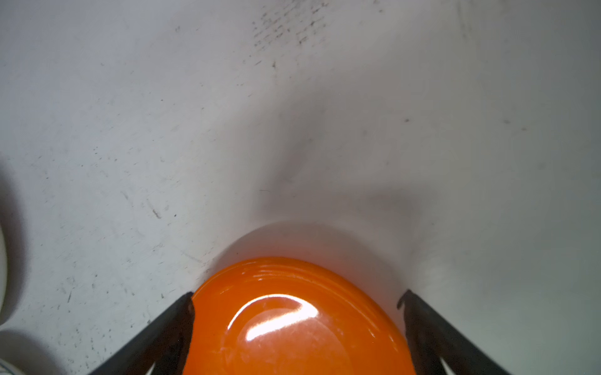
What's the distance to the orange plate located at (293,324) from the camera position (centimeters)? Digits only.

12.8

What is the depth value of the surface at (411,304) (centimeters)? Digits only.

8.6

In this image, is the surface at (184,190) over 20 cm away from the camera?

No

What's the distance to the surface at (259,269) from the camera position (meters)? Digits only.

0.129

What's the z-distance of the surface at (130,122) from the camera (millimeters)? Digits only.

156

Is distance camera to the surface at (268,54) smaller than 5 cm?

No

